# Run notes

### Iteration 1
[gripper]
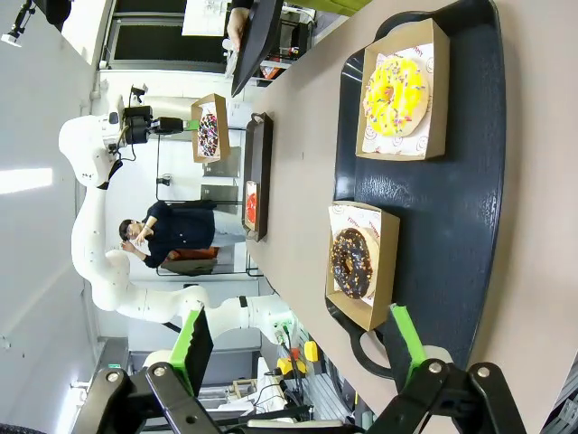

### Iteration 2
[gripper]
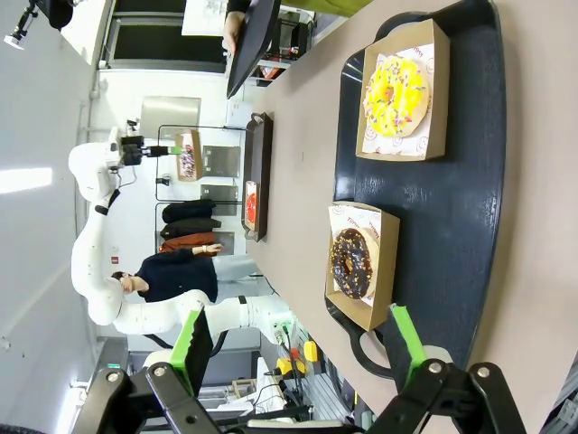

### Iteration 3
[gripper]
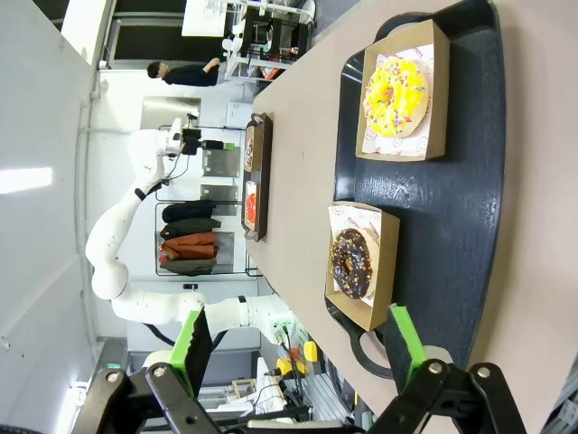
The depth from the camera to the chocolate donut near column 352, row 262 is sixteen inches.
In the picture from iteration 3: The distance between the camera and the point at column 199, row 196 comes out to one hundred sixty-seven inches.
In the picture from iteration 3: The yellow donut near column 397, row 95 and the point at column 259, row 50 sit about one hundred twenty-one inches from each other.
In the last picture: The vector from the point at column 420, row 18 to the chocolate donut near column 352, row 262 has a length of twelve inches.
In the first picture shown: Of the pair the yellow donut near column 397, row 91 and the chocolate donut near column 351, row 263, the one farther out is the chocolate donut.
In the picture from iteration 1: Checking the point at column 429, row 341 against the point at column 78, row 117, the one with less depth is the point at column 429, row 341.
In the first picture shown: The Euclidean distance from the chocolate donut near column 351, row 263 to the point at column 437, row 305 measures five inches.
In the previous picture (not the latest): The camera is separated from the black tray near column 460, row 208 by eleven inches.
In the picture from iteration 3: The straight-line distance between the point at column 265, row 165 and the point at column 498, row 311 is thirty inches.
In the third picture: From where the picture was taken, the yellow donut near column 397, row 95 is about twelve inches away.
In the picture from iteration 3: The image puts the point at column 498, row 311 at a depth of nine inches.
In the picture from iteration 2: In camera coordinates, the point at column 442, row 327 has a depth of twelve inches.
